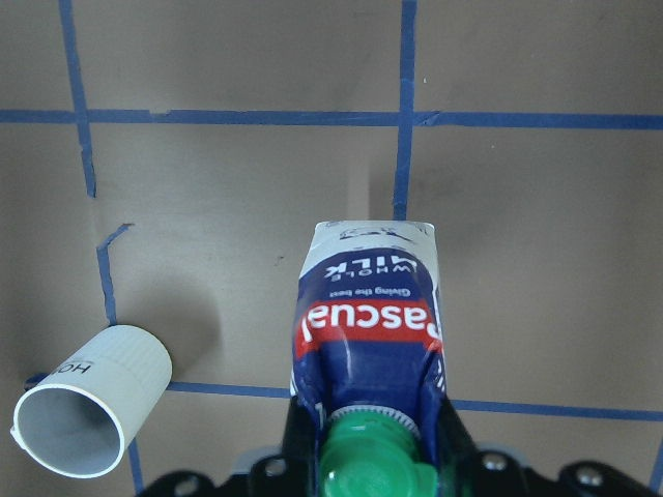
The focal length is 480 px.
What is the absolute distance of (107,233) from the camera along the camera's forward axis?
395 mm

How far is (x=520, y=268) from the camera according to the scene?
1.213ft

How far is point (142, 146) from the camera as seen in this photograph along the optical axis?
1.208 ft

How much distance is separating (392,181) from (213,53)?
0.157 m

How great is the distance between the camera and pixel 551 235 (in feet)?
1.179

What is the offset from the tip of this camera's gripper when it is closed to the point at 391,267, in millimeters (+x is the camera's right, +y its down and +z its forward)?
(10, -50, 21)

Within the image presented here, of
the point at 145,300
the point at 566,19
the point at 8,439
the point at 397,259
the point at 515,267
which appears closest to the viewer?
the point at 397,259

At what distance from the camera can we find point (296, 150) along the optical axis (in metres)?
0.357

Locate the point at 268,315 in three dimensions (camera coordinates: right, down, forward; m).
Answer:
(-0.054, 0.056, 0.405)

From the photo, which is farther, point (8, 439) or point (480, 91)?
point (8, 439)

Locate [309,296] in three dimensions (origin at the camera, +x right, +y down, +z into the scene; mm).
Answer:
(-9, 17, 172)

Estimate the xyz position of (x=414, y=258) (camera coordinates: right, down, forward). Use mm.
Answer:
(33, 4, 198)

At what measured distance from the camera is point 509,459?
0.369 feet

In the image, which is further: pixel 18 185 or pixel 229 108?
pixel 18 185

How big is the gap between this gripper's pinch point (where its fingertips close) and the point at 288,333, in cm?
25.4

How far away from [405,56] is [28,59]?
277 mm

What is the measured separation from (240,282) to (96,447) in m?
0.174

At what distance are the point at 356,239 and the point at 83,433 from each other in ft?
1.047

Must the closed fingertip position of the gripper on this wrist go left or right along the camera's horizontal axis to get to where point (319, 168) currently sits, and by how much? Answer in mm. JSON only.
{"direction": "left", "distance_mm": 22}

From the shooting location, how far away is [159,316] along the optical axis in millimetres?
417

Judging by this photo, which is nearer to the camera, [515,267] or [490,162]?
[490,162]

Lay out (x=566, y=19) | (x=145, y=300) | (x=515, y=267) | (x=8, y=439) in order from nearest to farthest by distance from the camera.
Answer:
(x=566, y=19), (x=515, y=267), (x=145, y=300), (x=8, y=439)

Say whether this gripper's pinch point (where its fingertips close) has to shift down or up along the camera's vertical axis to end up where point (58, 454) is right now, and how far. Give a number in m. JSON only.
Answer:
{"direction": "down", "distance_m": 0.100}

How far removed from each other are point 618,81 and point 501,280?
0.159m

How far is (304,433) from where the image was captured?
13.1cm

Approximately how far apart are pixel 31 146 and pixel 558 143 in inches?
15.63

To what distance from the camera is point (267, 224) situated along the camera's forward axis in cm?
37.8
